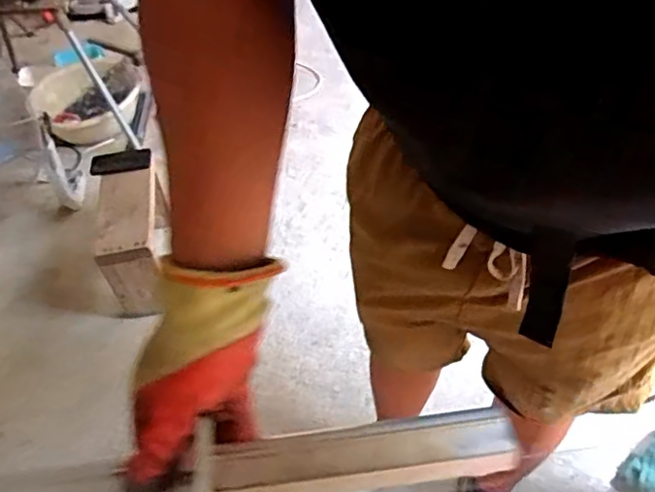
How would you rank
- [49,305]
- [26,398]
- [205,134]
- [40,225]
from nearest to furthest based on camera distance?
[205,134], [26,398], [49,305], [40,225]

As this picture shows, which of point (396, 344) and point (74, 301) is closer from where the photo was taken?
point (396, 344)

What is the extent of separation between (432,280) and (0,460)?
113.0 cm

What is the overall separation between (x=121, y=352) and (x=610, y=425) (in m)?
1.189

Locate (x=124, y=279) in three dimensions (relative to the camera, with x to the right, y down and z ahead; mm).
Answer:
(-505, 90, 1435)

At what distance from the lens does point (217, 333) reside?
1.249 ft

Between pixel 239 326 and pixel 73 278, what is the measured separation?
4.776 feet

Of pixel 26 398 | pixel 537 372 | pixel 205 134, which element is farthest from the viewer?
pixel 26 398

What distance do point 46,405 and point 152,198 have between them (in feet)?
1.893

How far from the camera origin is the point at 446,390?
134.1 cm

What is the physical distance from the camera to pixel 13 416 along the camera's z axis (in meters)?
1.365

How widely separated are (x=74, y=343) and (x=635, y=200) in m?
1.528

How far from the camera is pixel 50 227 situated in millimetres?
1794

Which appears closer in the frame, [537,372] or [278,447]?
[278,447]

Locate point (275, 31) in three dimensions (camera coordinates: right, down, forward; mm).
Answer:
(-36, -144, 411)

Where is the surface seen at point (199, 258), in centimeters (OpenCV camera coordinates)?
(-9.0, 1.1, 40.4)

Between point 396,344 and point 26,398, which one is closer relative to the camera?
point 396,344

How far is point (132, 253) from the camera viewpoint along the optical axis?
4.502 feet

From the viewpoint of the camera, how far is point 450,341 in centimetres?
83.7

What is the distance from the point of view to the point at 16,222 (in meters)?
1.783

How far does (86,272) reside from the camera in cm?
170.0

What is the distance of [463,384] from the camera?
1.340m

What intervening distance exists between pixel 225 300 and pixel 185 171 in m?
0.097
